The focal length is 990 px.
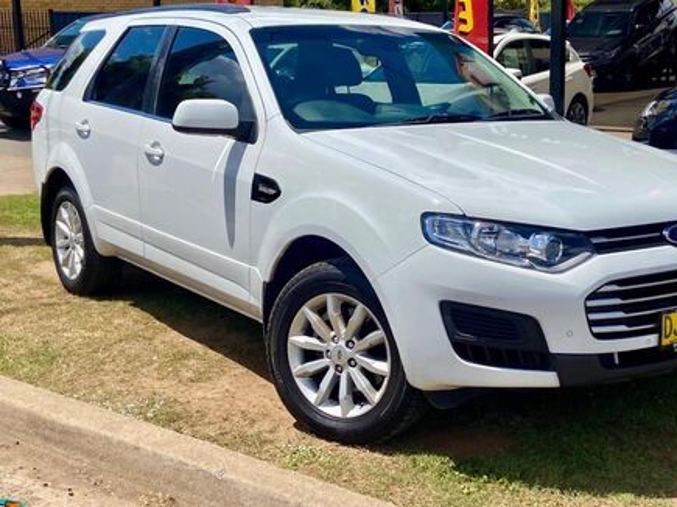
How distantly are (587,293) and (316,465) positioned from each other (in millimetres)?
1261

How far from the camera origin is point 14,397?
4556mm

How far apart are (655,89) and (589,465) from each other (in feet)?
63.7

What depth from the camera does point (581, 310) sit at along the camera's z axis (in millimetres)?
3424

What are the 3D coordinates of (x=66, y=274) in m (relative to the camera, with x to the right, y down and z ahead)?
(-1.72, 0.13, 6.39)

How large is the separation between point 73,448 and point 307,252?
1281 millimetres

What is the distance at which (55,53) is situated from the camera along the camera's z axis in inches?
608

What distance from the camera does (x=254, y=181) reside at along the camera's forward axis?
171 inches

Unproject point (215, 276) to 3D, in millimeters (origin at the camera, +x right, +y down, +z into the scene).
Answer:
(-583, 106, 4749)

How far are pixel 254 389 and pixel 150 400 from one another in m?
0.48

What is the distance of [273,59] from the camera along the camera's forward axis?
464 cm

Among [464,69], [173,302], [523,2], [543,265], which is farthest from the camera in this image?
[523,2]

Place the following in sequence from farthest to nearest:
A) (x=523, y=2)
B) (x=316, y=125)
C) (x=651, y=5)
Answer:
1. (x=523, y=2)
2. (x=651, y=5)
3. (x=316, y=125)

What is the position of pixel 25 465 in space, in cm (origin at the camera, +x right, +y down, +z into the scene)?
(-130, 88, 425)

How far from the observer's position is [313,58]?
4740 millimetres

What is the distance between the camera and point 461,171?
149 inches

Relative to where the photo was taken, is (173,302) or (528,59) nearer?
(173,302)

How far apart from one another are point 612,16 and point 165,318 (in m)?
17.0

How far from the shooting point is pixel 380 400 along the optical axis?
3867 mm

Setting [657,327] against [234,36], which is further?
[234,36]

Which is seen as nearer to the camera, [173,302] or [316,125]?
[316,125]

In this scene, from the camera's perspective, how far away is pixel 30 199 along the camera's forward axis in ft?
31.8

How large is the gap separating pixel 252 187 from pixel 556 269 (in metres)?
1.50
